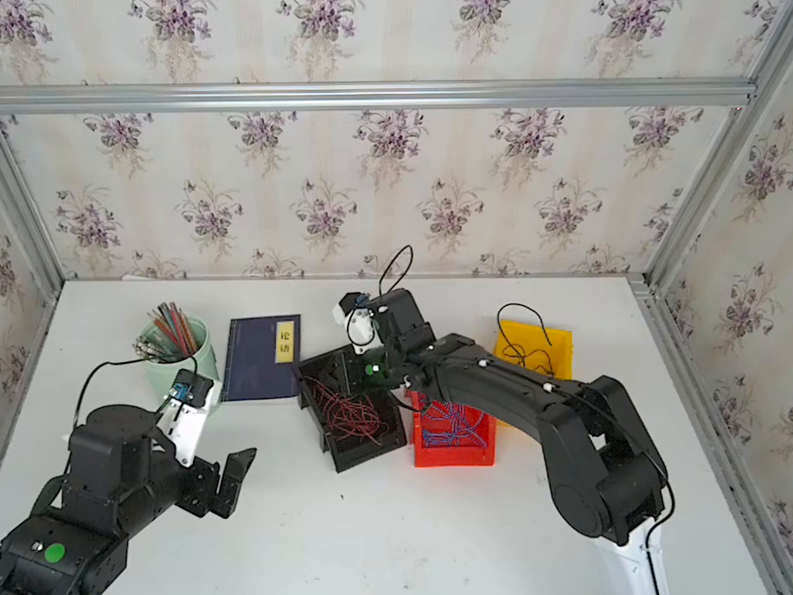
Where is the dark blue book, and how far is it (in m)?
(264, 355), 1.095 m
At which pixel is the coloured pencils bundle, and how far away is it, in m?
(169, 335), 0.977 m
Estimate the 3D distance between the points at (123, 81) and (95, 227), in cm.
30.5
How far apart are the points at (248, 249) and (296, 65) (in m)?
0.37
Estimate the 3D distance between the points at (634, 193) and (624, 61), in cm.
25.6
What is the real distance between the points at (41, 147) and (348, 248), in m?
0.56
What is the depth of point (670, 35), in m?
0.93
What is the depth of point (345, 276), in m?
1.26
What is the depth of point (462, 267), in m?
1.26
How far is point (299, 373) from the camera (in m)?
1.00
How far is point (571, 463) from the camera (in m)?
0.56
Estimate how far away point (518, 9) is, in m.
0.90
